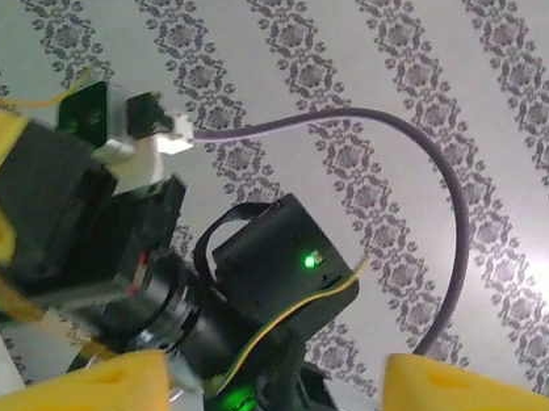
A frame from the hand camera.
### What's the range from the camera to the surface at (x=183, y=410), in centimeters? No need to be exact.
69 centimeters or so.

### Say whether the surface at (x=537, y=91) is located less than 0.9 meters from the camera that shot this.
Yes

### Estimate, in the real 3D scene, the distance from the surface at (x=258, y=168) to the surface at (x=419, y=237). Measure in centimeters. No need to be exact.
The distance is about 24 centimeters.

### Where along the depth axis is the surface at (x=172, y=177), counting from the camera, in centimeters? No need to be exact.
I'd say 24 centimeters.

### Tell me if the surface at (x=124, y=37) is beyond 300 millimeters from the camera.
Yes

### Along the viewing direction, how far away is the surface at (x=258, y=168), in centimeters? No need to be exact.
Maybe 69 centimeters.

